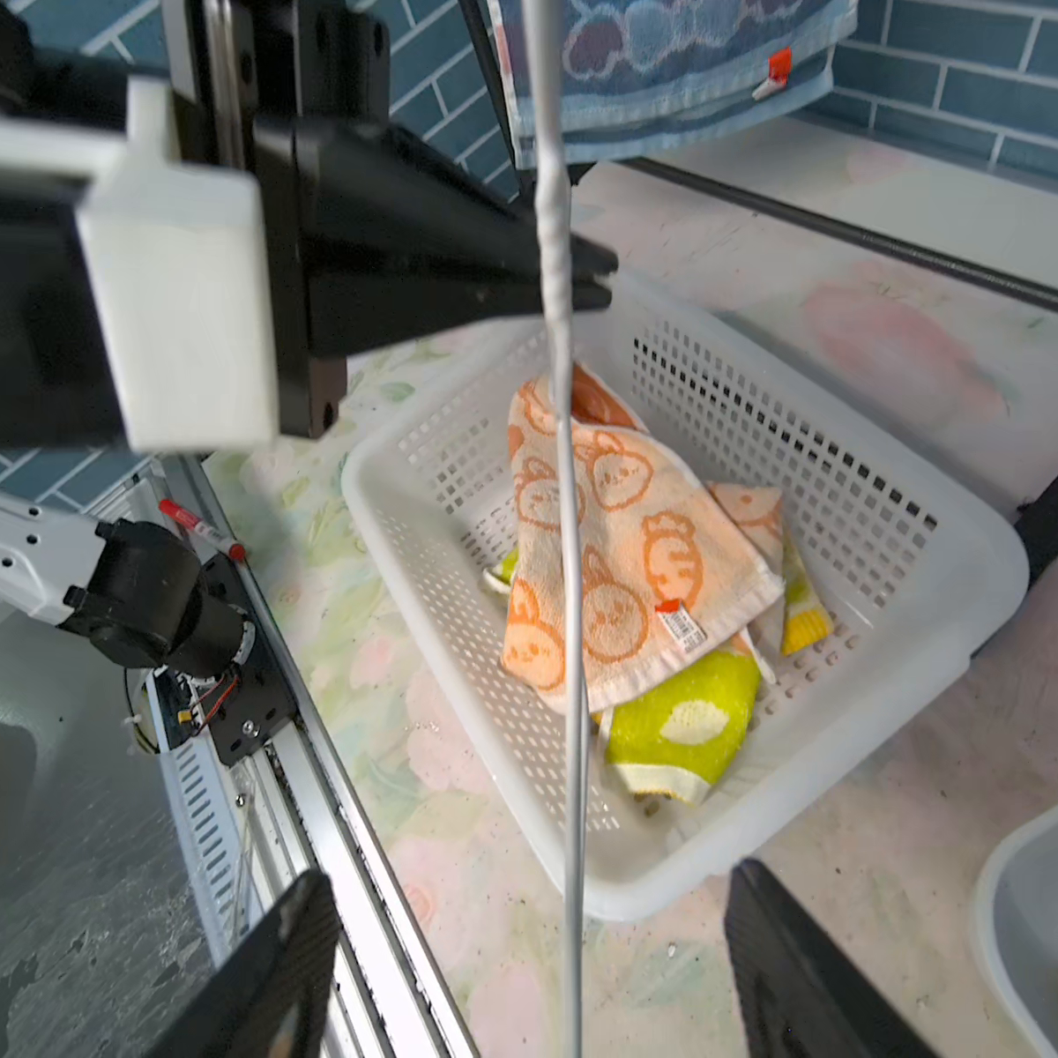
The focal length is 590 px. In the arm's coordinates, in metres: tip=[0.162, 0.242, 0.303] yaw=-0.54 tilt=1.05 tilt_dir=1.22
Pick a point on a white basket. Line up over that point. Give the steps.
White basket: at (915, 560)
Where the gripper would land: (681, 928)
Offset right in the image ≈ 0.152 m
Offset up in the image ≈ 0.160 m
Image right, in the arm's axes = (cos(yaw), sin(yaw)) = (cos(-0.54), sin(-0.54)) = (0.858, -0.514)
Image up, in the arm's axes = (-sin(yaw), cos(yaw)) = (0.514, 0.858)
Move = offset right · image right + offset up · image up = 0.152 · (0.858, -0.514) + 0.160 · (0.514, 0.858) = (0.213, 0.059) m
Goal = tip + move = (0.162, 0.242) + (0.213, 0.059) = (0.375, 0.301) m
Distance to move = √(0.213² + 0.059²) = 0.221 m
Lined up already (within 0.02 m)? 0.221 ≥ 0.02, so no
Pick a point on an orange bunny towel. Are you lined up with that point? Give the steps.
Orange bunny towel: at (674, 567)
Where the gripper would land: (681, 928)
Offset right in the image ≈ 0.027 m
Offset up in the image ≈ 0.173 m
Image right, in the arm's axes = (cos(yaw), sin(yaw)) = (cos(-0.54), sin(-0.54)) = (0.858, -0.514)
Image up, in the arm's axes = (-sin(yaw), cos(yaw)) = (0.514, 0.858)
Move = offset right · image right + offset up · image up = 0.027 · (0.858, -0.514) + 0.173 · (0.514, 0.858) = (0.112, 0.135) m
Goal = tip + move = (0.162, 0.242) + (0.112, 0.135) = (0.274, 0.377) m
Distance to move = √(0.112² + 0.135²) = 0.175 m
Lined up (within 0.02 m)? 0.175 ≥ 0.02, so no
